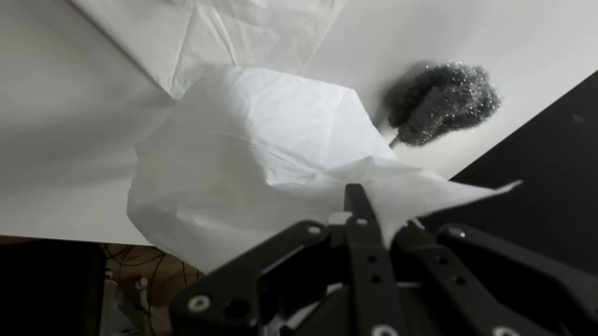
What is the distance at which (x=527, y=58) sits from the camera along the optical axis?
0.383 meters

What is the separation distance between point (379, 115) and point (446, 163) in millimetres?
212

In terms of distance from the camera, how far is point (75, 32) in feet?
0.758

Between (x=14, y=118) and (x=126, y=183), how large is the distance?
115 millimetres

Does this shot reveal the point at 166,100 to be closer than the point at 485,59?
Yes

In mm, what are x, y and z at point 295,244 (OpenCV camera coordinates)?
(-2, 24, 111)

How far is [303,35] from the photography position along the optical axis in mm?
282

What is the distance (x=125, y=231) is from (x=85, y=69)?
247mm

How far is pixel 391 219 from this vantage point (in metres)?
0.128

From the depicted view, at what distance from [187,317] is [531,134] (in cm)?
70.7

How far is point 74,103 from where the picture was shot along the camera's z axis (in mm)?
274

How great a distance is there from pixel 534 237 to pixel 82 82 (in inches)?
28.55

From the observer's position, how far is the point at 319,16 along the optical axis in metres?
0.272

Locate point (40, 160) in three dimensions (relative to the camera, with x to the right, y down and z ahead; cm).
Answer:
(-23.5, -0.8, 31.0)

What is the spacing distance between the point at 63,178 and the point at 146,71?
15.6cm

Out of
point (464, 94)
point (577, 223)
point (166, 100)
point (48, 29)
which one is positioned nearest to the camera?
point (48, 29)

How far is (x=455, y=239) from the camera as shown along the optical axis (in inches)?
4.56

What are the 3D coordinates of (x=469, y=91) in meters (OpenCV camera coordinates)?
(0.172, -0.080, 0.350)

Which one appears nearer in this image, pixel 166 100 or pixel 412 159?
pixel 166 100

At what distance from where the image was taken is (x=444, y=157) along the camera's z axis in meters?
0.529

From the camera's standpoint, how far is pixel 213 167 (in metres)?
0.183

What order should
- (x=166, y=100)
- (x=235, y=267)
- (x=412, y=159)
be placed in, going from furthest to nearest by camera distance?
(x=412, y=159) > (x=166, y=100) > (x=235, y=267)

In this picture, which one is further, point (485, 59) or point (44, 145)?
point (485, 59)
